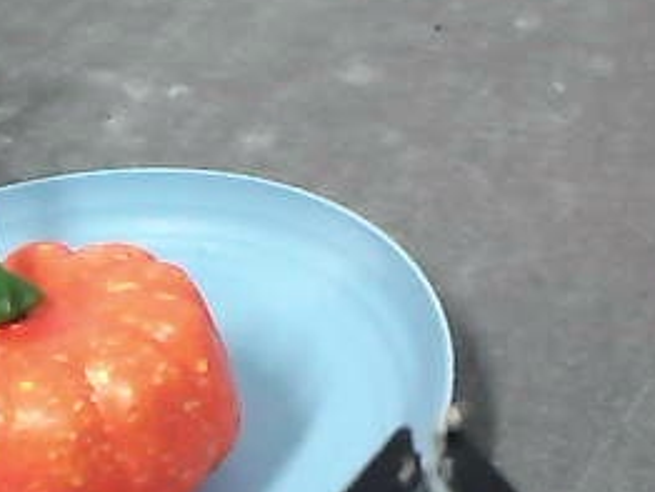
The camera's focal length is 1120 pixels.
Estimate how far from the lens the spot at (503, 433) is.
(A) 6.7 cm
(B) 62.8 cm
(C) 29.7 cm
(D) 14.1 cm
Answer: (C)
Tell me the distance from the viewpoint to the spot at (403, 458).
(A) 25.5 cm
(B) 11.8 cm
Answer: (B)
Which is closer to the camera if you compare the spot at (366, 111) and the spot at (588, 313)?
(A) the spot at (366, 111)
(B) the spot at (588, 313)
Answer: (B)
what is distance of the spot at (288, 53) to the camera
(A) 104.8 cm
(B) 221.6 cm
(C) 468.6 cm
(D) 49.5 cm
Answer: (D)
